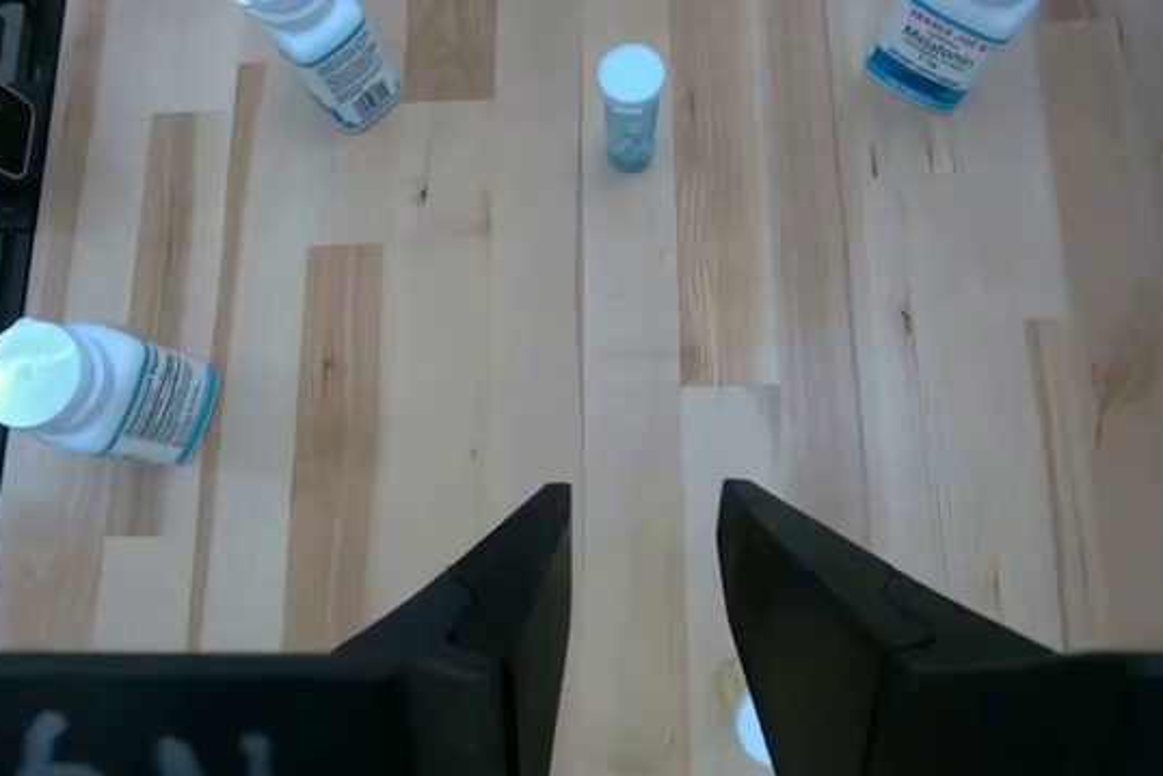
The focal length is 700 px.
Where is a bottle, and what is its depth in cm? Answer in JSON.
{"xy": [109, 396], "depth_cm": 26.3}
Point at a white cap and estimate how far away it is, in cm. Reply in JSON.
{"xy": [33, 366], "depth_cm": 24.6}
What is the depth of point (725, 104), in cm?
33.9
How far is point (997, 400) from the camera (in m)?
0.305
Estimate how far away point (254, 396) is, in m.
0.327
